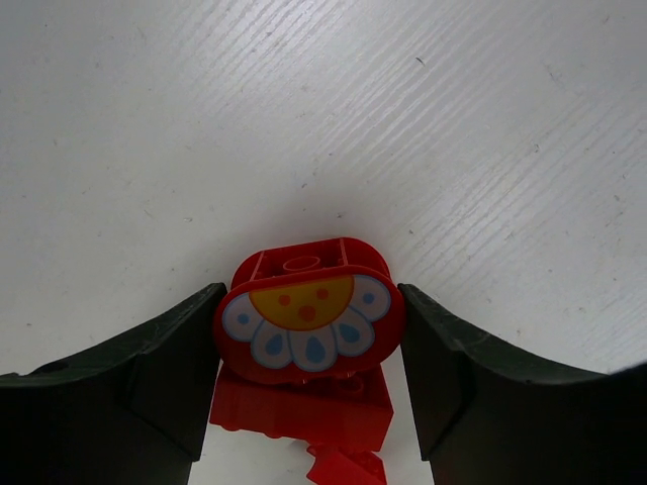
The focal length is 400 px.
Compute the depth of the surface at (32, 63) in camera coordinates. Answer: 12.9 centimetres
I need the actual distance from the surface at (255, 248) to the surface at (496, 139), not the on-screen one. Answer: 9.7 centimetres
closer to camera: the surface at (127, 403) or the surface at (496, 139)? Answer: the surface at (127, 403)
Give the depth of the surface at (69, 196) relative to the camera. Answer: 14.3 centimetres
